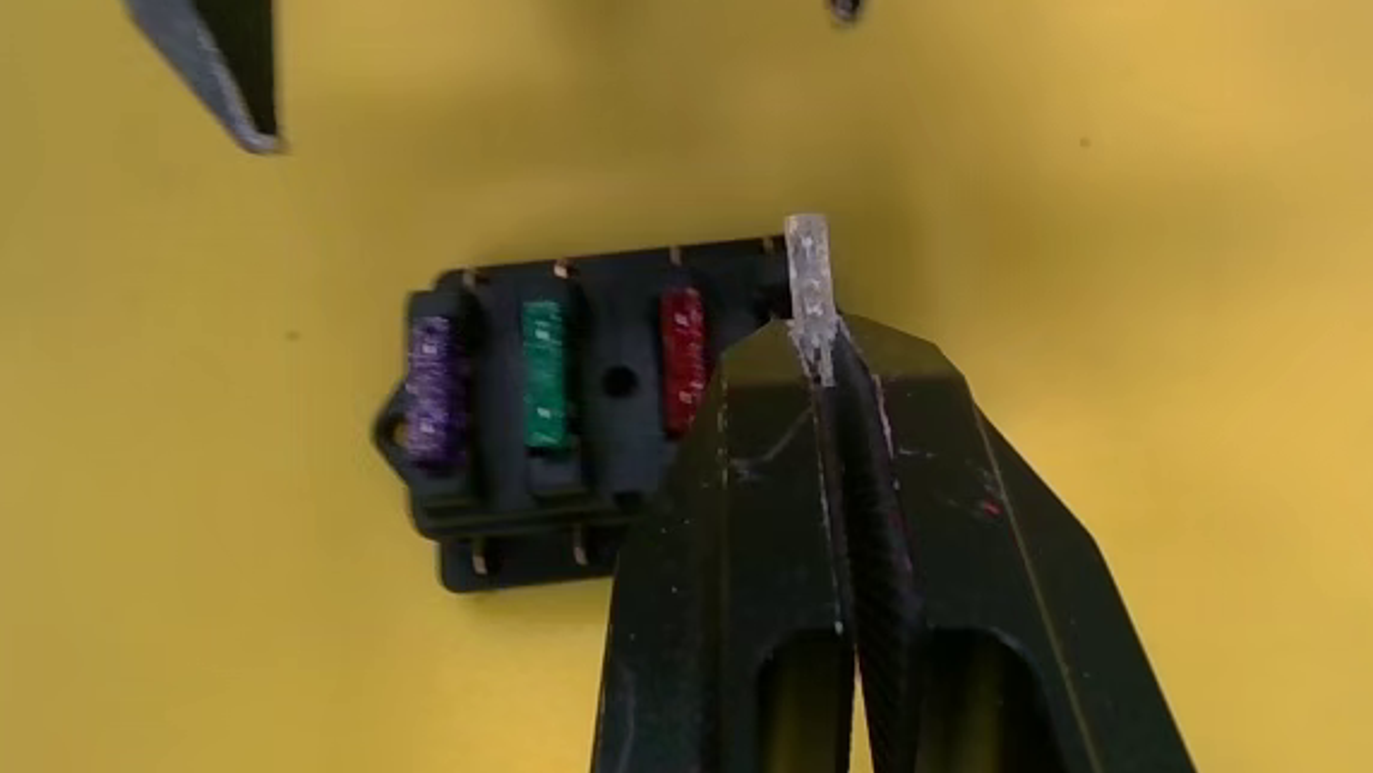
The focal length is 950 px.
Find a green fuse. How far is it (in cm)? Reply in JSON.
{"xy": [546, 404], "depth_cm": 13.6}
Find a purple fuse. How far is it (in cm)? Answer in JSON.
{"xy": [438, 380], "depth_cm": 13.6}
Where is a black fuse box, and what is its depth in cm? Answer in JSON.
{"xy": [524, 500], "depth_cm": 13.6}
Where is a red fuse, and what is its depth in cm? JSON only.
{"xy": [682, 325], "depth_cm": 14.1}
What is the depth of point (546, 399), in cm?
13.6
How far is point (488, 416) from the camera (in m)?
0.140
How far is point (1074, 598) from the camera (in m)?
0.062
